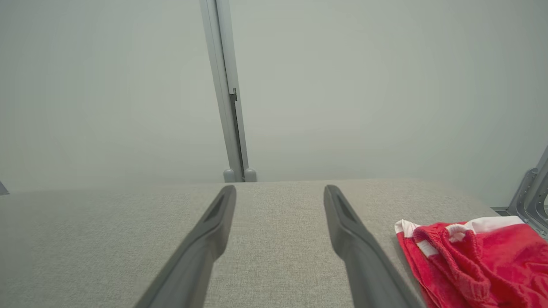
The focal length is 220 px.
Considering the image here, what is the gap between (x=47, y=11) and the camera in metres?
0.58

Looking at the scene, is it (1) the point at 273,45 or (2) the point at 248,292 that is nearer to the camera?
(2) the point at 248,292

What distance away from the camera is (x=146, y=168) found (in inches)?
30.51

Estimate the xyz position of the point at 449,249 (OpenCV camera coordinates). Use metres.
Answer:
(0.168, 0.091, 0.196)

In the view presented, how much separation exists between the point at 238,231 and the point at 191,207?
4.23 inches

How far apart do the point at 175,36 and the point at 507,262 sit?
76.7 centimetres

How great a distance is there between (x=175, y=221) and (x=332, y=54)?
0.56 m

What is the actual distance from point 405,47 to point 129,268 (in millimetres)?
743

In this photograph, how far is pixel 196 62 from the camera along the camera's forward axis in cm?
62.8

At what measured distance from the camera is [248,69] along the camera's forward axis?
2.067 feet

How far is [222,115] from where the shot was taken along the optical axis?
691 mm

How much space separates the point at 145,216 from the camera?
0.33 meters

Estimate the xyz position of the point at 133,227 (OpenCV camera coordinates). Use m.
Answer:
(-0.207, 0.108, 0.309)

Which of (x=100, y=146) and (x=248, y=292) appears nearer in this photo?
(x=248, y=292)

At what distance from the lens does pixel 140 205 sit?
36.6 cm

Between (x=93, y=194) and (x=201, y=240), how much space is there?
49.1cm

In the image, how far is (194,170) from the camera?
2.538 ft

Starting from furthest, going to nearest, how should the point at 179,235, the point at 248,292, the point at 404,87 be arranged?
the point at 404,87 → the point at 179,235 → the point at 248,292

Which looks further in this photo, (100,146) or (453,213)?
(100,146)

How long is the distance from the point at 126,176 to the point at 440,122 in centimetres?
106.9

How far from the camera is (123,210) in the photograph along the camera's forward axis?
1.165 feet

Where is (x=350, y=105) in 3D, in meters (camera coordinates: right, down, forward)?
(0.225, -0.142, 0.654)

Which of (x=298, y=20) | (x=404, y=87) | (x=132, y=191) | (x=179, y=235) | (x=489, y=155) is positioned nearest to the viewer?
(x=179, y=235)
